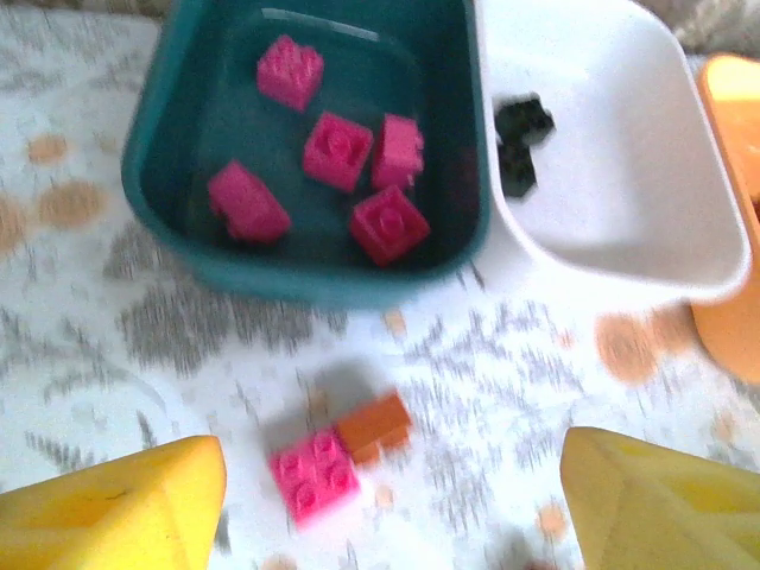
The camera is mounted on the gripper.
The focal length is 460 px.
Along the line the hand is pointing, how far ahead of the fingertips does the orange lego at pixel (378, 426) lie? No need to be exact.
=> 87 mm
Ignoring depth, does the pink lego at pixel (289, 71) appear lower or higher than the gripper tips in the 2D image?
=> Higher
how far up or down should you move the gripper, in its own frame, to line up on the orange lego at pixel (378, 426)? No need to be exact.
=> Down by 74 mm
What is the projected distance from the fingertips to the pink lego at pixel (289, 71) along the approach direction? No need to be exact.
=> 245 mm
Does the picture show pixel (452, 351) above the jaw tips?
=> Yes
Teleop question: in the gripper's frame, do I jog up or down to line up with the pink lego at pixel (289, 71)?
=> Up
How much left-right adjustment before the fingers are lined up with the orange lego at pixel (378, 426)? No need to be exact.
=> Left by 5 mm
